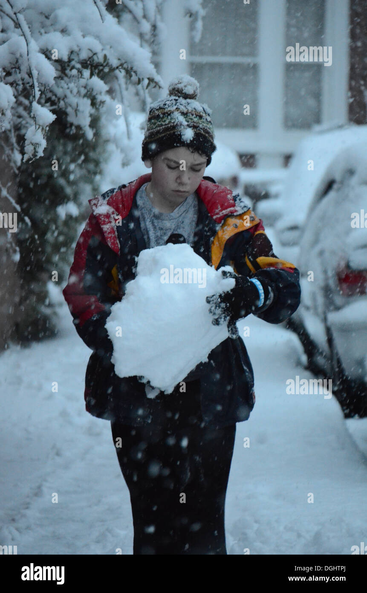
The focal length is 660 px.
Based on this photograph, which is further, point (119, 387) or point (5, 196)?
point (5, 196)

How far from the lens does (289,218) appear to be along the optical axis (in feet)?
21.2

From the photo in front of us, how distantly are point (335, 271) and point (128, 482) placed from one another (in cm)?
213

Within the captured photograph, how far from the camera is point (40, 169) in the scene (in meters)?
5.35

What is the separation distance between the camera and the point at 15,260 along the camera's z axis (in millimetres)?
4879

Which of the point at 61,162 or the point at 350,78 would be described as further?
the point at 350,78

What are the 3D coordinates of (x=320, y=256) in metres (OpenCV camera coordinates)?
(0.87, -0.26, 4.20)

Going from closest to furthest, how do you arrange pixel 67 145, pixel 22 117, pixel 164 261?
pixel 164 261 → pixel 22 117 → pixel 67 145

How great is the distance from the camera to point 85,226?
2064mm

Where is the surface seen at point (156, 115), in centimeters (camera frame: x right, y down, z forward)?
(-8, -56, 205)

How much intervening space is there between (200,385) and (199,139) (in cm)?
75

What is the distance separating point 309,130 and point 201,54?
2.32 m

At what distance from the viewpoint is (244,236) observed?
2027 mm

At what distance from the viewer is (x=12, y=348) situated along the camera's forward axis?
19.5ft

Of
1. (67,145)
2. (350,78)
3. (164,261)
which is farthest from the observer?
(350,78)

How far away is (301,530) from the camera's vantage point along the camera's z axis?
9.31ft

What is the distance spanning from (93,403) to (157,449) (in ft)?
0.81

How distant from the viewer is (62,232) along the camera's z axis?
5.73 meters

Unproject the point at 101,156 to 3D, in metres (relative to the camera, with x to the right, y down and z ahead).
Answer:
(-0.73, -1.24, 5.84)

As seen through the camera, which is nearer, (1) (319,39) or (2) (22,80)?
(2) (22,80)

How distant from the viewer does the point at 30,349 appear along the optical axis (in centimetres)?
608

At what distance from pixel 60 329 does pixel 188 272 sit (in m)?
5.03

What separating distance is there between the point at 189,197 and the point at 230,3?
34.1ft
